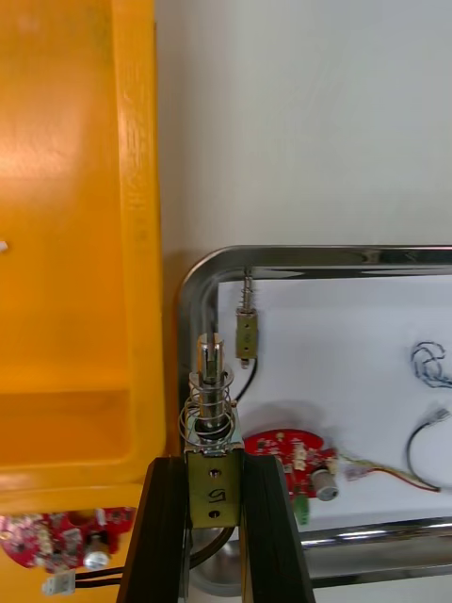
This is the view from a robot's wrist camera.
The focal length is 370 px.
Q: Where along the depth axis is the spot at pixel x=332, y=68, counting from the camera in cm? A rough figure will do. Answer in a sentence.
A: From the lens, the spot at pixel x=332, y=68 is about 22 centimeters away.
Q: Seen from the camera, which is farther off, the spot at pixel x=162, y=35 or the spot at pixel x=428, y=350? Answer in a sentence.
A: Of the spot at pixel x=162, y=35 and the spot at pixel x=428, y=350, the one with the larger depth is the spot at pixel x=428, y=350.
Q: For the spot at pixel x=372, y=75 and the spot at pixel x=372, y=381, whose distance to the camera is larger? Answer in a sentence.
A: Of the spot at pixel x=372, y=75 and the spot at pixel x=372, y=381, the one with the larger depth is the spot at pixel x=372, y=381.
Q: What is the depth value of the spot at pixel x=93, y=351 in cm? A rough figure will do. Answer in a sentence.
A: Looking through the camera, the spot at pixel x=93, y=351 is about 24 centimeters away.
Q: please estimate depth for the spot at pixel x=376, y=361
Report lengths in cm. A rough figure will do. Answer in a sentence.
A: From the lens, the spot at pixel x=376, y=361 is about 27 centimeters away.
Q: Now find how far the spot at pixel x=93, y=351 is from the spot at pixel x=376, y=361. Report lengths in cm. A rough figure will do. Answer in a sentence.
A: The distance of the spot at pixel x=376, y=361 from the spot at pixel x=93, y=351 is about 20 centimeters.
